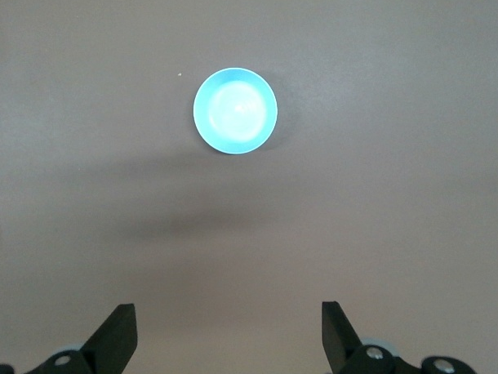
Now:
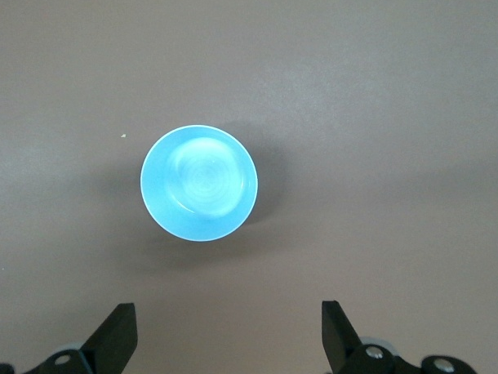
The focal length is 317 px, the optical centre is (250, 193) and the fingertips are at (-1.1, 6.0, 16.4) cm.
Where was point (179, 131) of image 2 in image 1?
[225, 71]
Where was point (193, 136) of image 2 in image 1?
[233, 78]
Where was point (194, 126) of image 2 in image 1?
[237, 68]
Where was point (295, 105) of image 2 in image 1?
[308, 63]
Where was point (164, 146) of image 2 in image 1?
[212, 83]
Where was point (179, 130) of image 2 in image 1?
[225, 70]
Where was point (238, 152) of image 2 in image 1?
[265, 93]
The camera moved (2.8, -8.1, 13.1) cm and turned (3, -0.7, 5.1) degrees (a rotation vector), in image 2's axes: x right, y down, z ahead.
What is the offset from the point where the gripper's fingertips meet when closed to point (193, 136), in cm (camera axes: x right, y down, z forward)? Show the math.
Same point in image 1: (233, 78)
Lens distortion: small
Without the rotation = (233, 78) rotated by (-3, 0.7, -5.1) degrees = (228, 98)
Shift in y = 98 - 136 = -38 px
Pixels from centre = 98 - 193 = -95 px
Depth = (focal length × move down - pixels from centre × move ahead) / shift = (317 × (-8.1) - (-95) × 13.1) / (-38) = (-2567.7 - (-1244.5)) / (-38) = -1323.2 / (-38) = 34.8 cm
Right of the camera = (x - centre x) × depth / focal length = (193 - 250) × 34.8 / 317 = -6.3 cm
Down from the camera = (y - centre y) × depth / focal length = (136 - 193) × 34.8 / 317 = -6.3 cm
From the fingertips = (right, down, depth) - fingertips = (-6.3, -6.3, 34.8) - (-1.1, 6.0, 16.4) = (-5.2, -12.3, 18.4) cm
Between the fingers? no
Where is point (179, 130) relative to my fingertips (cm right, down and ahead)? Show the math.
Same point in image 1: (225, 70)
Lens distortion: small
Without the rotation = (225, 70) rotated by (-3, 0.7, -5.1) degrees = (219, 91)
Shift in x = 219 - 179 = 40 px
Pixels from centre = 219 - 250 = -31 px
Depth = (focal length × move right - pixels from centre × move ahead) / shift = (317 × 2.8 - (-31) × 13.1) / 40 = (887.6 - (-406.1)) / 40 = 1293.7 / 40 = 32.3 cm
Right of the camera = (x - centre x) × depth / focal length = (179 - 250) × 32.3 / 317 = -7.2 cm
Down from the camera = (y - centre y) × depth / focal length = (130 - 193) × 32.3 / 317 = -6.4 cm
From the fingertips = (right, down, depth) - fingertips = (-7.2, -6.4, 32.3) - (-1.1, 6.0, 16.4) = (-6.1, -12.4, 15.9) cm
Between the fingers? no
